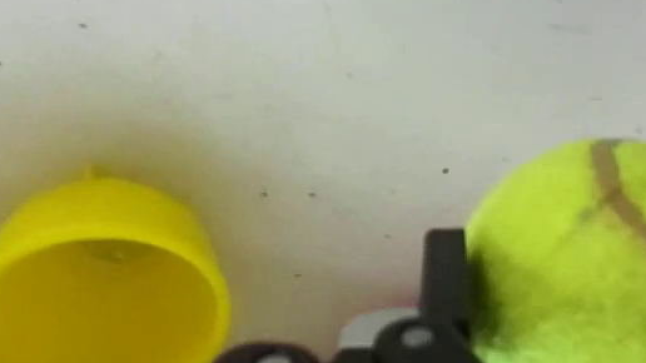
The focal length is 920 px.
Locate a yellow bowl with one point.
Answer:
(75, 255)

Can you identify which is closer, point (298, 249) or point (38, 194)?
point (38, 194)

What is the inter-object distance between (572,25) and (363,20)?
0.056 metres

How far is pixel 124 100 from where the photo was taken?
0.754 feet

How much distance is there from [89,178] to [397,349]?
137 millimetres

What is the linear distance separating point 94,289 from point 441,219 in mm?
96

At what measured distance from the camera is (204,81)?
22.9 cm

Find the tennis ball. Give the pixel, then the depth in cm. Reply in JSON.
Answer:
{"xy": [622, 328], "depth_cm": 13.9}

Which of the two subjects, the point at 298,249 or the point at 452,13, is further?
the point at 298,249

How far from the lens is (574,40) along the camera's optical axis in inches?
9.28

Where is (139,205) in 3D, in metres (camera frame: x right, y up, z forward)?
(-0.042, -0.006, 0.226)

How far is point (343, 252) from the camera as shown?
0.271 m

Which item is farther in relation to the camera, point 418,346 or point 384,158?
point 384,158

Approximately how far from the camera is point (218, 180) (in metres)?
0.249

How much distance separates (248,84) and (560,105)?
0.281ft

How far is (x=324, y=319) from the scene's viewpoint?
28.7 cm

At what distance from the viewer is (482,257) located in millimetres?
156

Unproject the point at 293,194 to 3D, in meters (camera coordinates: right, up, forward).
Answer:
(-0.007, -0.004, 0.256)

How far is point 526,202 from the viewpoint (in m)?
0.154
